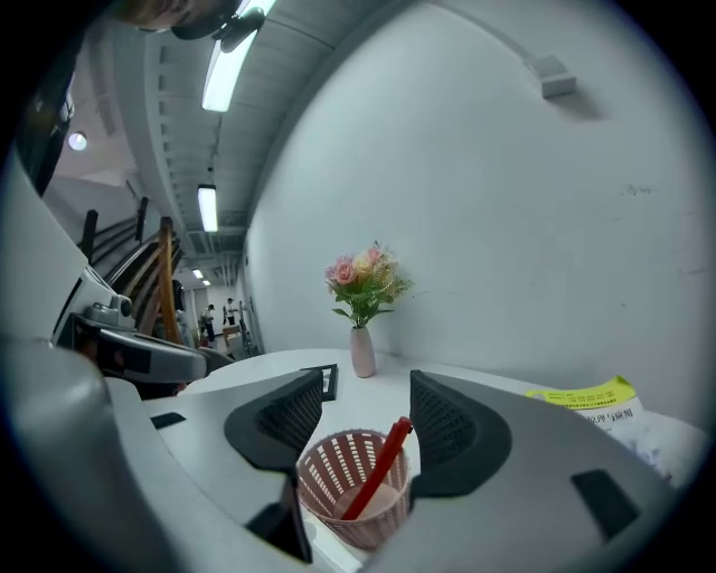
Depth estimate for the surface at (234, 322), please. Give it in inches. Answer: 182.7 in
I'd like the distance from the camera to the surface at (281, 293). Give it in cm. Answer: 132.8 cm
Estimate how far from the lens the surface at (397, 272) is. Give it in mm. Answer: 471 mm
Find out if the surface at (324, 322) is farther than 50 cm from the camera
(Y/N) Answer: Y
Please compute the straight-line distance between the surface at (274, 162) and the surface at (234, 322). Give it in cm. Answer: 521.3 cm
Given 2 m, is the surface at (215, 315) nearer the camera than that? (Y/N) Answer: N
